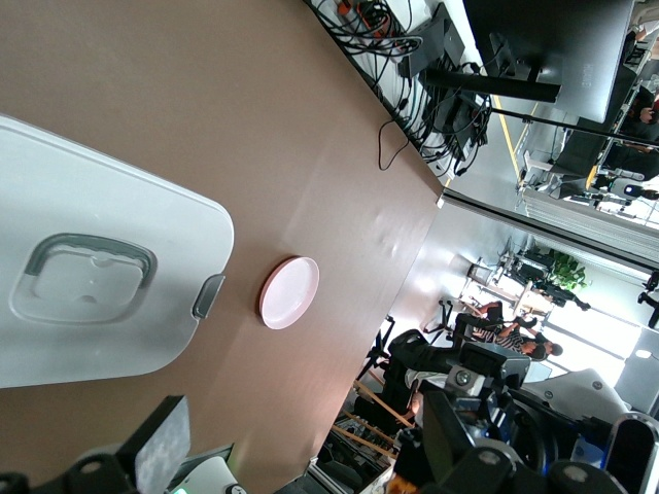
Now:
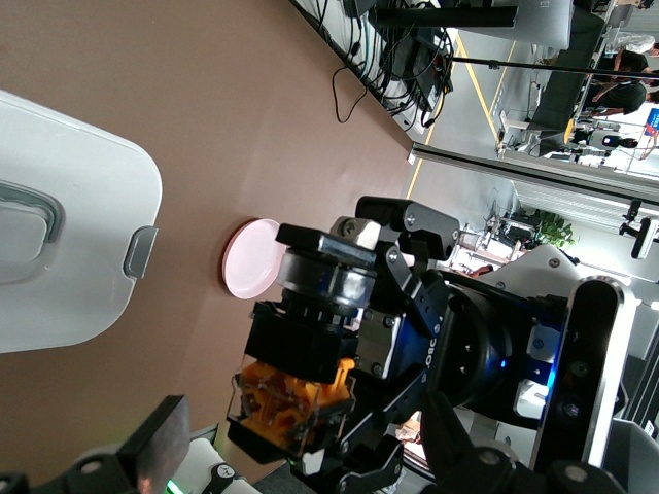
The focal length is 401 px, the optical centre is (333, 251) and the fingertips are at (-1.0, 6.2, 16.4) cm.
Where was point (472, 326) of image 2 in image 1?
[531, 437]
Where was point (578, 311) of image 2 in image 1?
[619, 442]
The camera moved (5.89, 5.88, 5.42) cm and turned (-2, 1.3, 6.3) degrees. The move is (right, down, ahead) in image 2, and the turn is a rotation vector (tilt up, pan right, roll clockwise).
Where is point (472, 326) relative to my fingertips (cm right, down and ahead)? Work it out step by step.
Match in image 1: (531, 437)
Lens distortion: small
Without the rotation = (531, 437) rotated by (2, -1.3, -6.3) degrees = (535, 397)
Shift in y = 397 - 326 = 71 px
Pixels from centre = 397 - 251 = 146 px
Depth = (focal length · move down - pixels from centre · move ahead) / shift = (401 · 5.88 - 146 · 5.42) / 71 = (2357.88 - 791.32) / 71 = 1566.56 / 71 = 22.1 cm
Right of the camera = (x - centre x) · depth / focal length = (472 - 333) · 22.1 / 401 = 7.7 cm
Down from the camera = (y - centre y) · depth / focal length = (326 - 251) · 22.1 / 401 = 4.1 cm
Offset = (right, down, depth) - fingertips = (7.7, 4.1, 22.1) - (-1.0, 6.2, 16.4) = (8.7, -2.1, 5.7) cm
Between the fingers? no
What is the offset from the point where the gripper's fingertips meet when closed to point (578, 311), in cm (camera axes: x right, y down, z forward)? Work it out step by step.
Match in image 1: (619, 442)
Lens distortion: small
Without the rotation = (619, 442) rotated by (2, -1.3, -6.3) degrees = (619, 391)
Shift in y = 391 - 311 = 80 px
Pixels from centre = 391 - 251 = 140 px
Depth = (focal length · move down - pixels from centre · move ahead) / shift = (401 · 5.88 - 140 · 5.42) / 80 = (2357.88 - 758.8) / 80 = 1599.08 / 80 = 20.0 cm
Right of the camera ≈ 12.4 cm
Down from the camera ≈ 3.0 cm
Offset = (right, down, depth) - fingertips = (12.4, 3.0, 20.0) - (-1.0, 6.2, 16.4) = (13.4, -3.2, 3.6) cm
Between the fingers? no
